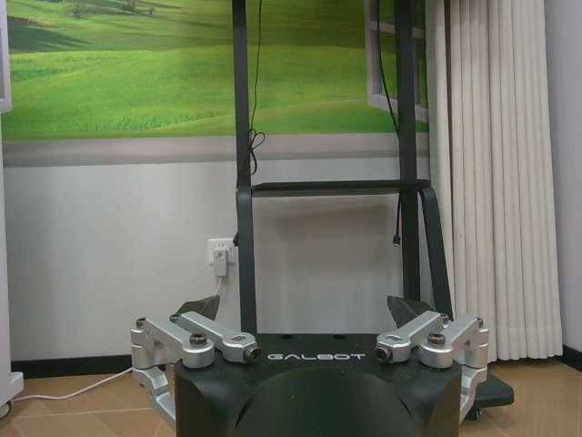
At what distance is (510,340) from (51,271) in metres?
1.50

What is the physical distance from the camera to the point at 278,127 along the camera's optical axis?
120.8 cm

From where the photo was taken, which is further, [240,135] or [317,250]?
[317,250]

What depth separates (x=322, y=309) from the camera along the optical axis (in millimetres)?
1229

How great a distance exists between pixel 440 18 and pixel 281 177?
70.8cm

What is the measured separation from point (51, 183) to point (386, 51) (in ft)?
3.97

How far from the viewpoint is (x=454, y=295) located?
1.11m

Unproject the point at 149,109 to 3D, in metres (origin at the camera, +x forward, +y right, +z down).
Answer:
(1.173, -0.452, -0.370)

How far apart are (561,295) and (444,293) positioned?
0.51 m

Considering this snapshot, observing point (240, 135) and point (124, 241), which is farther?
point (124, 241)

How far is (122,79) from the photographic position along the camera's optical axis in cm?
116.5

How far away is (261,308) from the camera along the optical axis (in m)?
1.21

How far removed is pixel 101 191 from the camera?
1168 mm

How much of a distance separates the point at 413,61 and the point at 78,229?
47.51 inches

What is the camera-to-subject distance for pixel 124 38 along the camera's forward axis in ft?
3.81

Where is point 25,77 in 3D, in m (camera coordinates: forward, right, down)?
(1.141, -0.839, -0.464)

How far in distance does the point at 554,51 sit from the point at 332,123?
736 mm

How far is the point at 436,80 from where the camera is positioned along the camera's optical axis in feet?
3.65

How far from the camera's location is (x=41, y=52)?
1.14 m

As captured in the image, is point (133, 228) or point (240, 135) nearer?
point (240, 135)

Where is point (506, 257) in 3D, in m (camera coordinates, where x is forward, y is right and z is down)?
(1.118, 0.696, 0.112)
